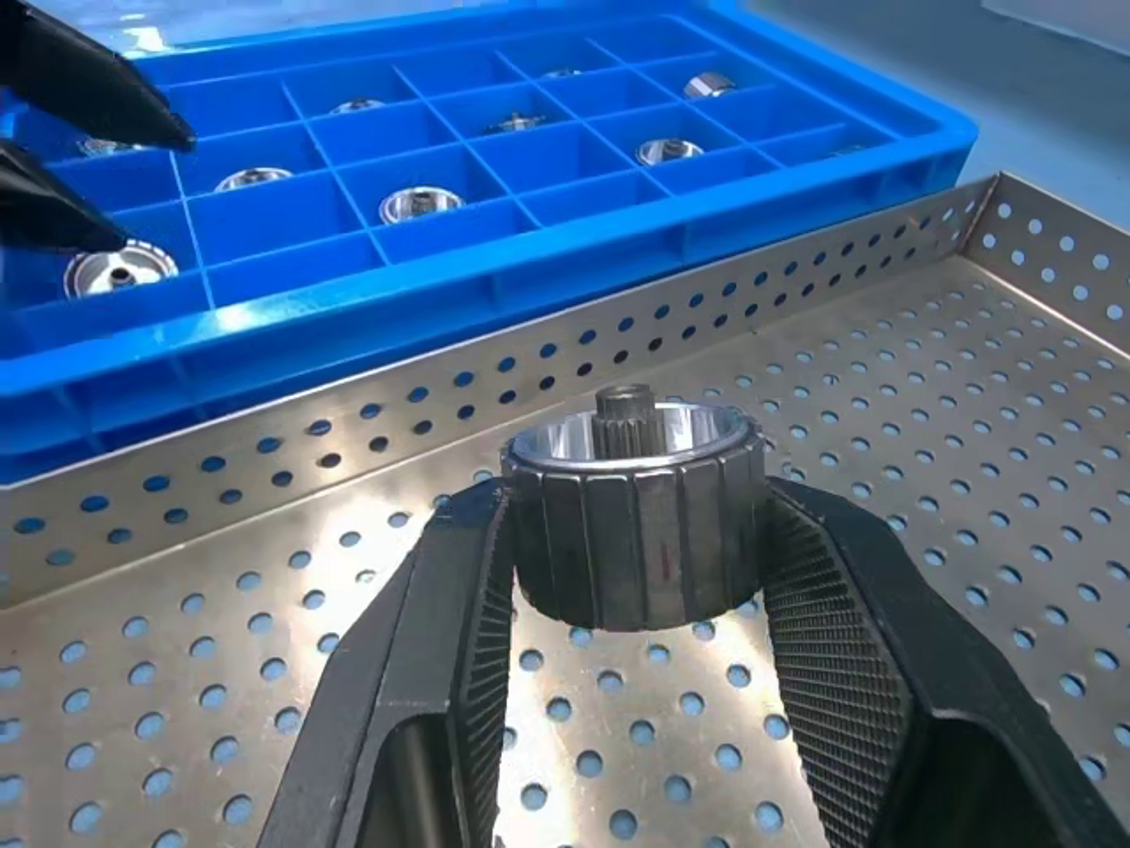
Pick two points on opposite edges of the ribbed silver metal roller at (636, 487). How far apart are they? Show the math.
Real size ≈ 3.1 cm
Edges: (622, 388), (657, 629)
Size in the image = √((657 − 622)² + (629 − 388)²) = 244 px
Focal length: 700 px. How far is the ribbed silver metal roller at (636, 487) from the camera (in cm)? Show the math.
Distance from the camera = focal length × real size ÷ size in the image = 700 × 3.1 ÷ 244 = 8.9 cm
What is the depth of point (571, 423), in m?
0.10
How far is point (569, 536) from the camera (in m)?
0.08
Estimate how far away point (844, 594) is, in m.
0.07
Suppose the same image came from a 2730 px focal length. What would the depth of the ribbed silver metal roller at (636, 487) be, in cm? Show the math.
Distance from the camera = focal length × real size ÷ size in the image = 2730 × 3.1 ÷ 244 = 34.7 cm
